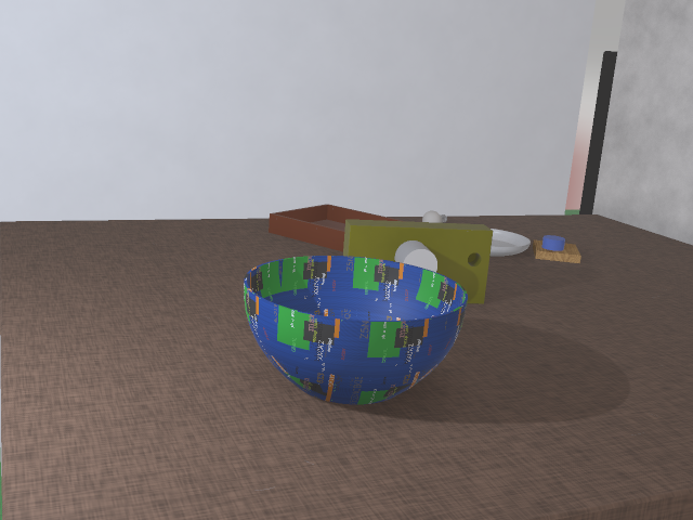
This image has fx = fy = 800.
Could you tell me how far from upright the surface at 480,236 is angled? 1°
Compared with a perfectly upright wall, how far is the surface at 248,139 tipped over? 0°
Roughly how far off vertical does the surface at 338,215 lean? 1°
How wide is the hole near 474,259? 1.4 centimetres
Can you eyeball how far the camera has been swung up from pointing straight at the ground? 75°
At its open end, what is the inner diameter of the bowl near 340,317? 16.0 centimetres
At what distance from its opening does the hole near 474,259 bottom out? 1.7 centimetres
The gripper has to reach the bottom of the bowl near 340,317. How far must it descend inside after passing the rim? 7.0 centimetres
